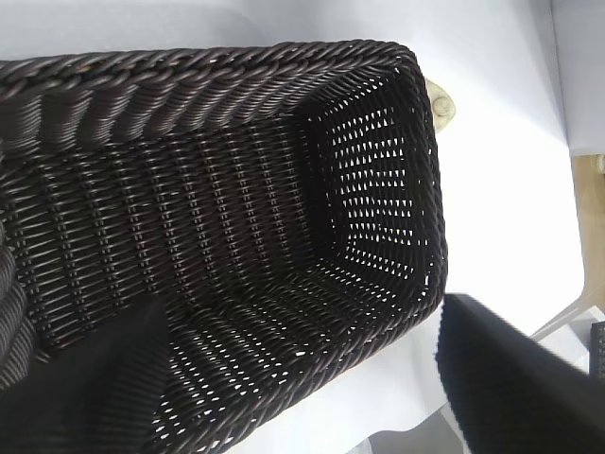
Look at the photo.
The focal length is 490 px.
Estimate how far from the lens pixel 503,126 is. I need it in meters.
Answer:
Close to 0.595 meters.
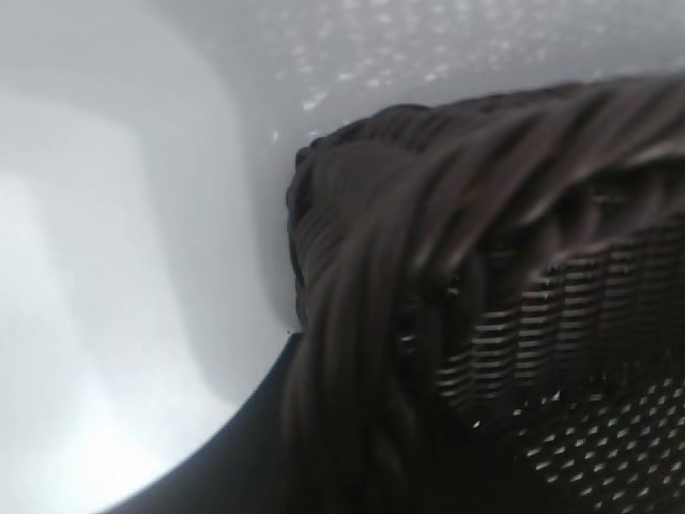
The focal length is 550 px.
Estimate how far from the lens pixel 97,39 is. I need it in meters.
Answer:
Close to 0.145 meters.
